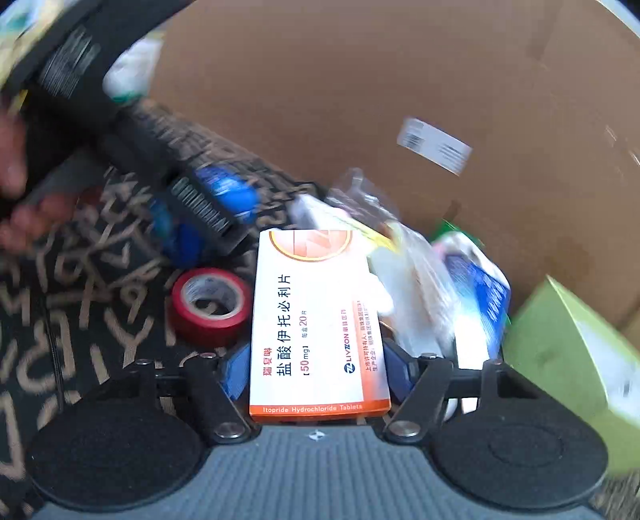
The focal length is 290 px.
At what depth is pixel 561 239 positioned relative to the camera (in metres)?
0.287

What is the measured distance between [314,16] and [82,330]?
450mm

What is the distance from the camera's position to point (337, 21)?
0.298 meters

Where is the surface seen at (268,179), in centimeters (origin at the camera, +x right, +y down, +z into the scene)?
(-6.7, -12.5, 38.9)

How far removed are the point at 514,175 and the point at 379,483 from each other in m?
0.369

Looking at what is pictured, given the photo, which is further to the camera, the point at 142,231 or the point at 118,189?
the point at 118,189

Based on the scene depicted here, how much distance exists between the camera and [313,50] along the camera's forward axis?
0.332 m

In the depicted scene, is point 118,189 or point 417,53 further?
point 417,53

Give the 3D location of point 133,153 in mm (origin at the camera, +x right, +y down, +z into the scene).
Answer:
(-86, -55, 113)

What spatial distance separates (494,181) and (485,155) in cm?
3.3

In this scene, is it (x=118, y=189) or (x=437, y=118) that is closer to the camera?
(x=118, y=189)

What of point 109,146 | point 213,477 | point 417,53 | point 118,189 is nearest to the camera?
point 213,477

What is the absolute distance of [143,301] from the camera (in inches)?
6.61

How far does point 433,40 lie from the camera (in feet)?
0.858

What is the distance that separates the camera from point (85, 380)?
11.1cm

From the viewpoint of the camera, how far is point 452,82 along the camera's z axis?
0.913 feet

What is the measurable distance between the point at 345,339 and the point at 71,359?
0.146 m

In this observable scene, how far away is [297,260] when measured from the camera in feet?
0.504

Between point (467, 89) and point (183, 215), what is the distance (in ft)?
1.100

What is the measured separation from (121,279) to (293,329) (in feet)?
0.433

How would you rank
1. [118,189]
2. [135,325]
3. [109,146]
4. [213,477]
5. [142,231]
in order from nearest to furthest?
1. [213,477]
2. [109,146]
3. [135,325]
4. [142,231]
5. [118,189]

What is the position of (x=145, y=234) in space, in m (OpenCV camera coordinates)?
(-0.140, -0.031, 0.215)

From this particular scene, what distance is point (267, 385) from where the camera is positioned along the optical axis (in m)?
0.114
